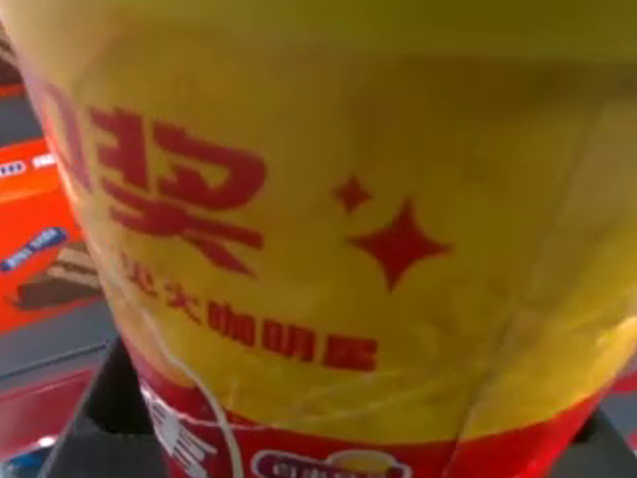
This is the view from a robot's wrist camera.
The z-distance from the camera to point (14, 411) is 0.350 m.
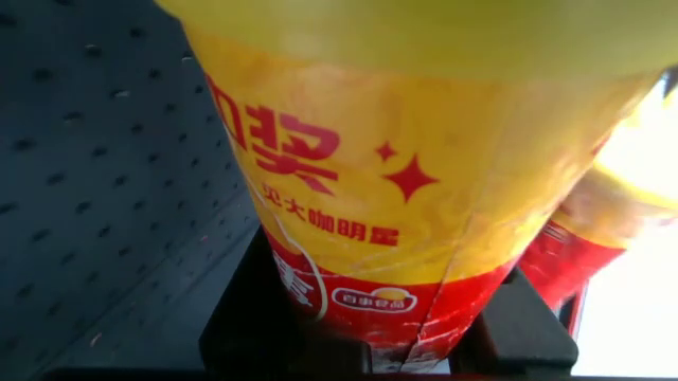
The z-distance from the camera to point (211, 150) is 0.258 m.
